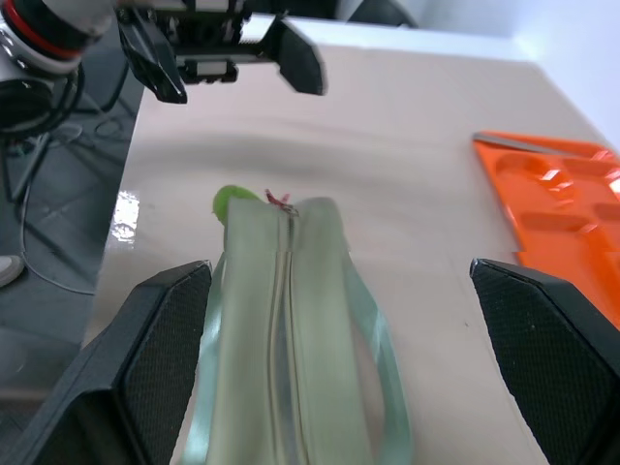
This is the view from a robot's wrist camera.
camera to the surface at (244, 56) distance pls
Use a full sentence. From the viewpoint of this photo, the surface at (244, 56) is 26.5 cm away.
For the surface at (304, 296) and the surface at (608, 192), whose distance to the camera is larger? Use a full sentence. In terms of distance to the camera, between the surface at (304, 296) and the surface at (608, 192) the larger belongs to the surface at (608, 192).
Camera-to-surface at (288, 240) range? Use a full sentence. From where the picture was taken, the surface at (288, 240) is about 26.1 cm away.
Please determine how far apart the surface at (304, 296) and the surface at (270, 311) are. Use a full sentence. In the real scene, the surface at (304, 296) and the surface at (270, 311) are separated by 2.3 cm, point to point.
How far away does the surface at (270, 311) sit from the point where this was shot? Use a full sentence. In this image, the depth of the surface at (270, 311) is roughly 23.9 cm.
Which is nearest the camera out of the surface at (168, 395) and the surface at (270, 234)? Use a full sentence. Of the two, the surface at (168, 395) and the surface at (270, 234), the one nearest the camera is the surface at (168, 395).
